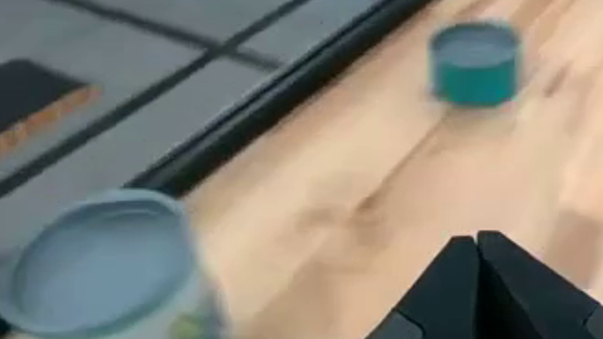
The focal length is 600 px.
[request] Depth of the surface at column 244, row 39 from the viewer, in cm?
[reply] 238.9 centimetres
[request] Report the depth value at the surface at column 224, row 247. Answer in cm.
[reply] 33.9 centimetres
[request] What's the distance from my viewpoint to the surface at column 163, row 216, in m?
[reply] 0.243 metres
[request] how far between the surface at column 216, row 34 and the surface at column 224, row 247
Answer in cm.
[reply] 220.6 centimetres
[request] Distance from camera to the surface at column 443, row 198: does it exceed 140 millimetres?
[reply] Yes
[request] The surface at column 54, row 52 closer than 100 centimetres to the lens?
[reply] No
